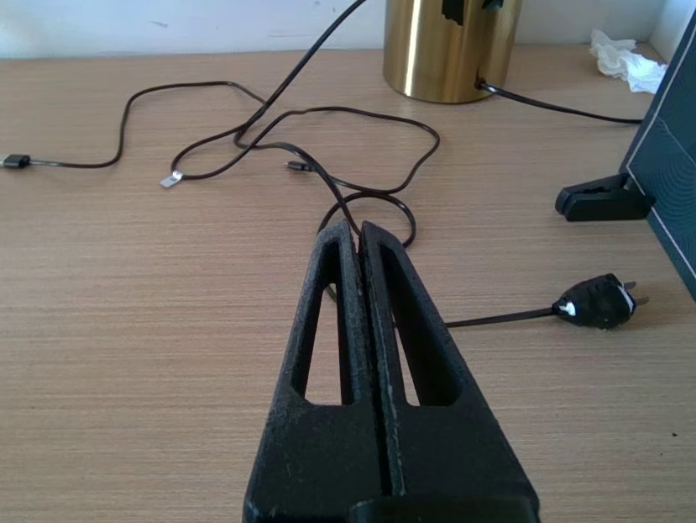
For this image, determine the depth of pixel (x=259, y=82).
[A] 34 cm [B] 53 cm
B
From where this photo was taken, how far away is pixel (x=468, y=74)?
[A] 49 cm [B] 99 cm
A
What distance is pixel (x=281, y=131) from the camera at?
[A] 13 cm [B] 48 cm [C] 21 cm [D] 31 cm
B
For pixel (x=467, y=121) and pixel (x=533, y=361), which is farther from the camera?
[A] pixel (x=467, y=121) [B] pixel (x=533, y=361)
A
Which sits further from the lens, pixel (x=677, y=483) or pixel (x=128, y=280)?
[A] pixel (x=677, y=483) [B] pixel (x=128, y=280)
B
